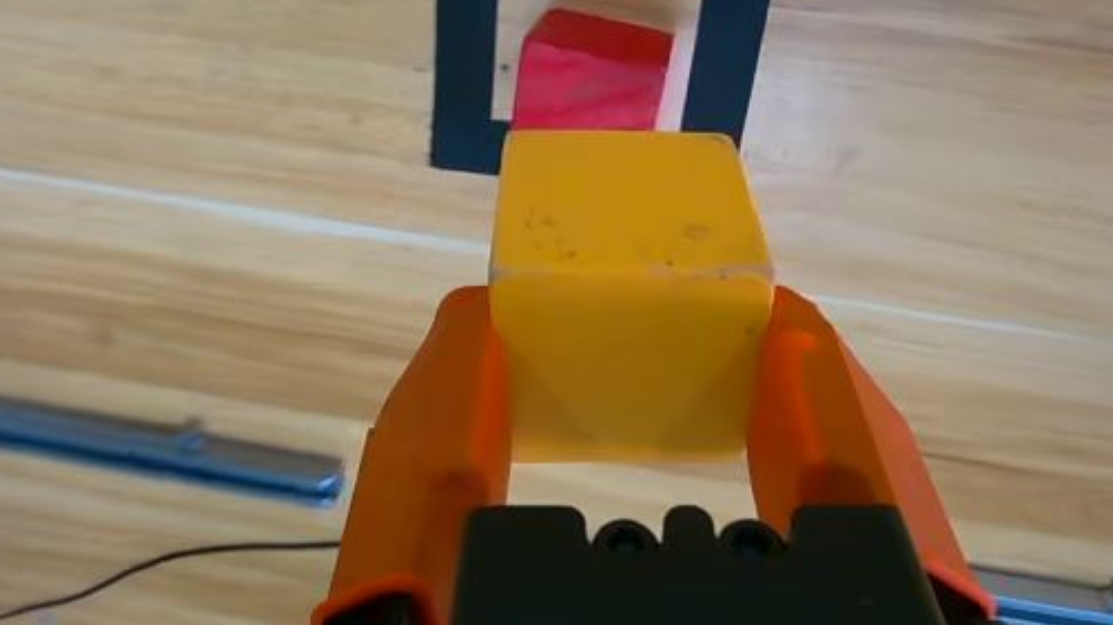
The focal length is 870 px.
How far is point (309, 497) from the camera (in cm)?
36.3
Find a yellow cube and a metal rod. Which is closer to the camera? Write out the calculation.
Yellow cube: at (630, 267), depth ≈ 12.5 cm
Metal rod: at (174, 451), depth ≈ 36.4 cm
Compare the depths: 12.5 < 36.4
Closer to the camera: yellow cube
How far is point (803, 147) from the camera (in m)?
0.279
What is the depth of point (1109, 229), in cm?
27.9
